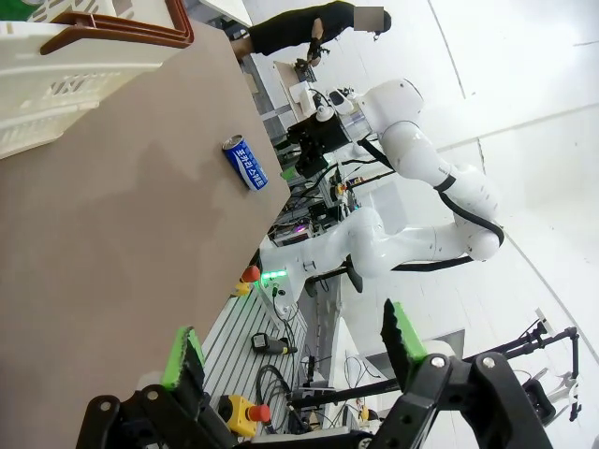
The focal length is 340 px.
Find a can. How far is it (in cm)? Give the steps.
Pixel: (245, 162)
Edge pixels: (229, 138), (262, 188)
Size in pixels = sqrt((262 - 229)^2 + (188 - 138)^2) = 60 px
Actual size: about 14.2 cm
Distance from the camera = focal length * actual size / size in pixels = 340 * 14.2 / 60 = 80.5 cm
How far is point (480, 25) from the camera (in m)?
3.340
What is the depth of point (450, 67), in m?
3.700
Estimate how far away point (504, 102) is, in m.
3.724
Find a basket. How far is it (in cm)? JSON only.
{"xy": [76, 65], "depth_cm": 16.4}
